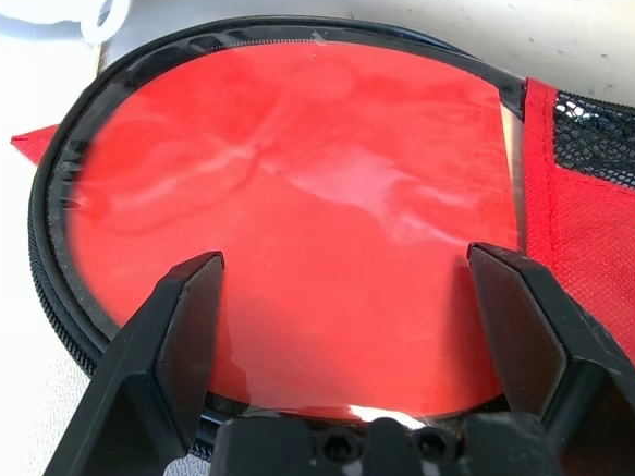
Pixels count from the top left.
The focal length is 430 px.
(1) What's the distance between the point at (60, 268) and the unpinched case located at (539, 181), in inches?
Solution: 6.0 inches.
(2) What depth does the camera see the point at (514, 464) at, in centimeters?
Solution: 5.5 centimeters.
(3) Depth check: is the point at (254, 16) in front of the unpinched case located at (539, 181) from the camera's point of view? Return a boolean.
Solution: False
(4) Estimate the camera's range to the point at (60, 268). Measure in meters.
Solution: 0.121 meters.
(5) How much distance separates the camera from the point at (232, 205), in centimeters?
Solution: 13.8 centimeters.
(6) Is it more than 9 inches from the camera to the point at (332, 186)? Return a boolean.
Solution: False
